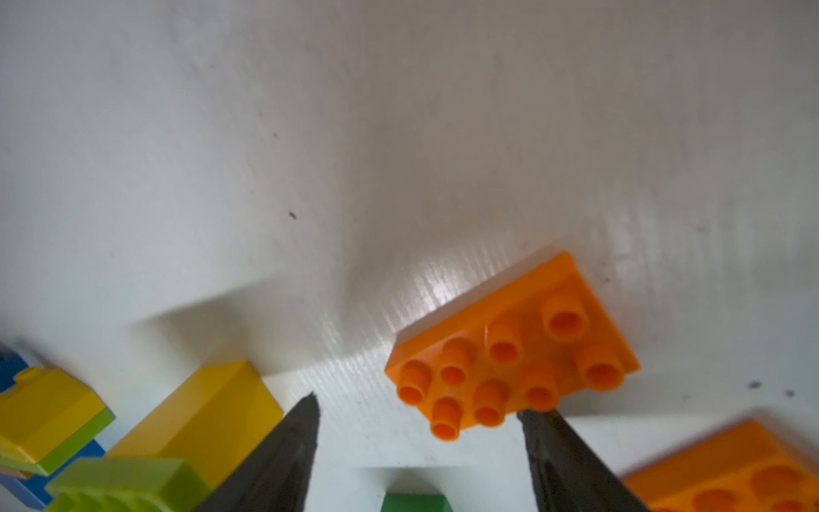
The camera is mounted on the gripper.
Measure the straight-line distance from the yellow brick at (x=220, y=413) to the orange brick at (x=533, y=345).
approx 0.114 metres
